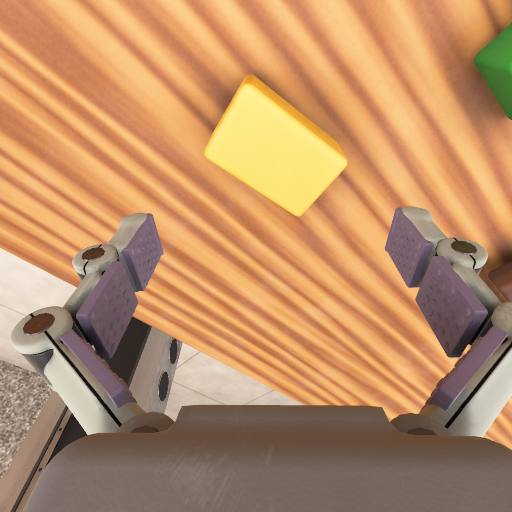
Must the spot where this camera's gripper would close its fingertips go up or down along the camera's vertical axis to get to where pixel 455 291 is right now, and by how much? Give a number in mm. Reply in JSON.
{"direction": "down", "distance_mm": 23}

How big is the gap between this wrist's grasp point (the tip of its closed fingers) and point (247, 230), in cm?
11.5

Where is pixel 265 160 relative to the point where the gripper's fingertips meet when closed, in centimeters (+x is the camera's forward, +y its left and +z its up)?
(3.8, 0.2, 4.4)

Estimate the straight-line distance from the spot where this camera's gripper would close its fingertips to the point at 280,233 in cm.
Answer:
11.6

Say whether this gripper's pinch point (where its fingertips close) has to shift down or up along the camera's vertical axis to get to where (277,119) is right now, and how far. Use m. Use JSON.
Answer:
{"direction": "up", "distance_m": 0.062}

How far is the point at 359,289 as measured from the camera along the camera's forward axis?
0.292 m

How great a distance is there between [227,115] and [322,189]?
7.1 centimetres

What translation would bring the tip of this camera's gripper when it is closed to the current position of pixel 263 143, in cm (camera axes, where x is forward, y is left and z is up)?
(3.2, 0.3, 5.2)

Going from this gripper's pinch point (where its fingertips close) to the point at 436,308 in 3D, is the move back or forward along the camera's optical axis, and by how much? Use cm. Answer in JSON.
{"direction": "back", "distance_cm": 3.8}

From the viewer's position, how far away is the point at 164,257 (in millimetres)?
274

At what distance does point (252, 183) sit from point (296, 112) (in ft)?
0.164

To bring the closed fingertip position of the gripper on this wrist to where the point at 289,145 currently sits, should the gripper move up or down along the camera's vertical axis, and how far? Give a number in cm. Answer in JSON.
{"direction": "up", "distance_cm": 5.1}

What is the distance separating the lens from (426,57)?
0.575 feet

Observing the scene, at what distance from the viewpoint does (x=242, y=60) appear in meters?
0.179

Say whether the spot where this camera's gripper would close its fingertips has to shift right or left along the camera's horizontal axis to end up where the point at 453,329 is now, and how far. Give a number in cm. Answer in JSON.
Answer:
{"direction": "right", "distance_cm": 5.3}

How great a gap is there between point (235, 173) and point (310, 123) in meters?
0.056

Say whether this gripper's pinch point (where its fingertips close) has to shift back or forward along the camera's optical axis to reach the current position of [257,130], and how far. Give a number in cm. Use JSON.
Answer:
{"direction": "forward", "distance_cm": 2.7}

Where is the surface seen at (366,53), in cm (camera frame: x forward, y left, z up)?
(17.5, -6.4, 11.8)

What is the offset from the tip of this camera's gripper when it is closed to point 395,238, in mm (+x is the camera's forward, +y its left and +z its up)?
(-10, -53, -4)

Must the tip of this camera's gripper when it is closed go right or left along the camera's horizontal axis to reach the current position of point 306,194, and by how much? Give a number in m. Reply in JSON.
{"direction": "right", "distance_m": 0.024}
